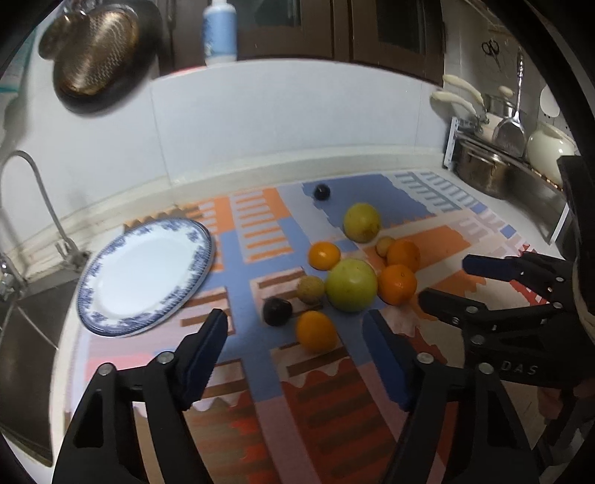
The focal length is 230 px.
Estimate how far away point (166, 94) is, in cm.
27.0
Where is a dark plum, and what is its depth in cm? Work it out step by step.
Pixel: (277, 312)
Endpoints: (261, 311), (292, 311)
Size in the image = 292 - 261 = 31 px
Real size ≈ 2.7 cm
Distance from the camera = focal length * real size / size in the image = 230 * 2.7 / 31 = 20.0 cm
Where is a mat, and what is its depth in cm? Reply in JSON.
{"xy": [335, 428], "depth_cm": 12.9}
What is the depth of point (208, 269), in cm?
23.9
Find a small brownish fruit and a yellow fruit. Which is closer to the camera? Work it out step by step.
Small brownish fruit: pixel (311, 289), depth ≈ 20.7 cm
Yellow fruit: pixel (362, 222), depth ≈ 26.4 cm
Compare the depths: 20.7 < 26.4
Closer to the camera: small brownish fruit
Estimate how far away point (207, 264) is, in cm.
24.7
